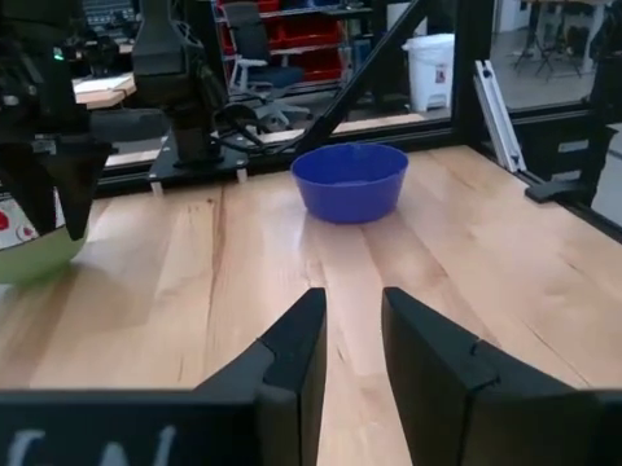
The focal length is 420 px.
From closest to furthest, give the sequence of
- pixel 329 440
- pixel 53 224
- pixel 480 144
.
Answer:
pixel 329 440 < pixel 53 224 < pixel 480 144

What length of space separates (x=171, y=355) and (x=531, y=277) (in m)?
0.27

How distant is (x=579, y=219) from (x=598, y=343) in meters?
0.17

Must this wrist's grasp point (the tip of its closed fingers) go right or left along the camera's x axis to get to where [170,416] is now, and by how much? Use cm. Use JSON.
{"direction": "left", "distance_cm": 2.4}

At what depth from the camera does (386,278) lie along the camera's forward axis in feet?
1.08

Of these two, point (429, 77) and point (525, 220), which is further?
point (429, 77)

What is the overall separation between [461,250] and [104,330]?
0.948 feet

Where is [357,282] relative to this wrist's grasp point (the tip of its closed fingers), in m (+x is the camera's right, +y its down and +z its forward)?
(0.024, 0.019, 0.219)

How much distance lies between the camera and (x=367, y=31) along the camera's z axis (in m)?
3.51

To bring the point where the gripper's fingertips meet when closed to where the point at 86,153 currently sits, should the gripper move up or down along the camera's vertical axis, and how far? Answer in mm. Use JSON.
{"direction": "up", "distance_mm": 78}

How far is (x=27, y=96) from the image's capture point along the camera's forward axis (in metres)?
0.28

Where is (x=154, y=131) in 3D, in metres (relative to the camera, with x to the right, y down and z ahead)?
(-0.114, -0.075, 0.310)

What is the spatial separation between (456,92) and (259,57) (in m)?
3.34

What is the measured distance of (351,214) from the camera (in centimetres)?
39.9

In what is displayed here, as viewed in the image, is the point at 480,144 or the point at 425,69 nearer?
the point at 480,144

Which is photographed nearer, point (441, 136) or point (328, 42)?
point (441, 136)

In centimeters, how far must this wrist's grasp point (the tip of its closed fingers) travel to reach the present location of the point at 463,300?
21.3

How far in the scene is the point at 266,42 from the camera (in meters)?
3.52

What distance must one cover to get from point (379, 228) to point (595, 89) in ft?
1.52

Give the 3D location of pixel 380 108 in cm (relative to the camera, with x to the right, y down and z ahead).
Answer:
(62.6, -112.8, 378.5)

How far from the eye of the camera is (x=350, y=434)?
0.21 meters

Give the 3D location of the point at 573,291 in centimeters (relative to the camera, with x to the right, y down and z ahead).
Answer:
(18.7, 4.2, 29.3)

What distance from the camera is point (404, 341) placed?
3.26 inches

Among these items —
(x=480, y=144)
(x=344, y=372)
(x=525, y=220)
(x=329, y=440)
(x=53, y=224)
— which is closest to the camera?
(x=329, y=440)

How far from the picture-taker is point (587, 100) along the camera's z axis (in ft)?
2.03

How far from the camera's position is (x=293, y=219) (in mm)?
432

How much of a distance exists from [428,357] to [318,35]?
3.96m
